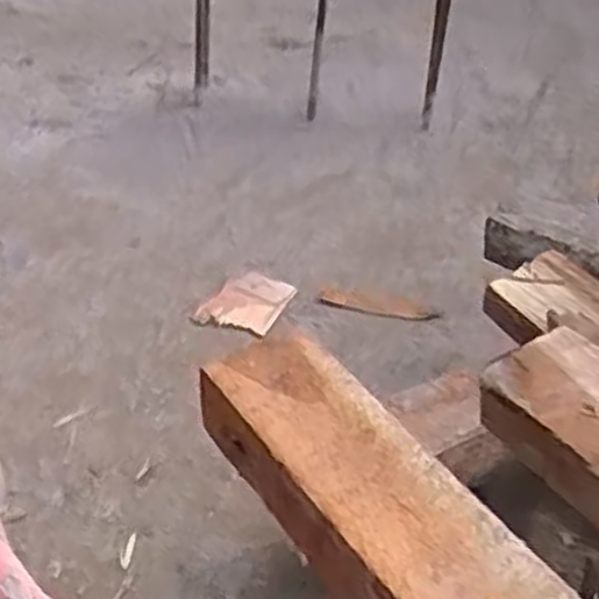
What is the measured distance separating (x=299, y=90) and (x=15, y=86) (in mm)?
415

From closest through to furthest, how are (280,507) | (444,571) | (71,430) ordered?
(444,571) → (280,507) → (71,430)

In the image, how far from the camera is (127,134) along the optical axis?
1199 mm

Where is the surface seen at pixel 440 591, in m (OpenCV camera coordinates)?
(0.050, 0.103, 0.315)

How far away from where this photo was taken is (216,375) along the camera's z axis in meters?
0.393

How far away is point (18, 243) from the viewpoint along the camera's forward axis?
2.895 ft

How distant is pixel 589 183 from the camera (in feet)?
4.002

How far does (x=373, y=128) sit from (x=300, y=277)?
20.24 inches

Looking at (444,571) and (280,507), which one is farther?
(280,507)

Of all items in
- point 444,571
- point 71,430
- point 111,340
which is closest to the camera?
point 444,571

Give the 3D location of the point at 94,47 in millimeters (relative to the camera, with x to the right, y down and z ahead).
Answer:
(-338, -417, 1500)

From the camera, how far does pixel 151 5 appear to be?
69.51 inches

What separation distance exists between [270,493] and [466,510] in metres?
0.083

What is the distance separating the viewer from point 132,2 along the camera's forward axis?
1.773m

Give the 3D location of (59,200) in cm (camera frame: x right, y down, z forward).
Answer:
(-26.7, -11.0, 100.8)

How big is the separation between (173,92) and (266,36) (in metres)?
0.441

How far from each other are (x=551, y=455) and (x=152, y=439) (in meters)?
0.354

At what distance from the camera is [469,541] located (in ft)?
1.090

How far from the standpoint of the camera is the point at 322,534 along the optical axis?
34.1cm

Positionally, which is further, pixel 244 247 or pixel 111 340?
pixel 244 247

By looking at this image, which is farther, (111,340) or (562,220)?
(111,340)

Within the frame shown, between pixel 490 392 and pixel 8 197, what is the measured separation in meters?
0.740

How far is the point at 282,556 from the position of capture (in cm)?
58.8
